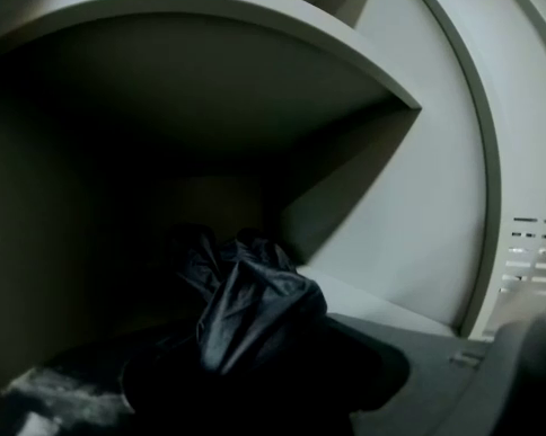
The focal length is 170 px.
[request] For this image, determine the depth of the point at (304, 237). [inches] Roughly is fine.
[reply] approximately 11 in
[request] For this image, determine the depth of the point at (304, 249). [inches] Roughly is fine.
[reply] approximately 12 in
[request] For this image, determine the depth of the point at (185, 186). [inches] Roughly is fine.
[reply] approximately 13 in
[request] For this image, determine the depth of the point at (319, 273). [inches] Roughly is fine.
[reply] approximately 10 in
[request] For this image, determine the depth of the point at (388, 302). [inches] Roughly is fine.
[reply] approximately 6 in
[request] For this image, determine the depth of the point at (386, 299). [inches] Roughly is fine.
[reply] approximately 6 in
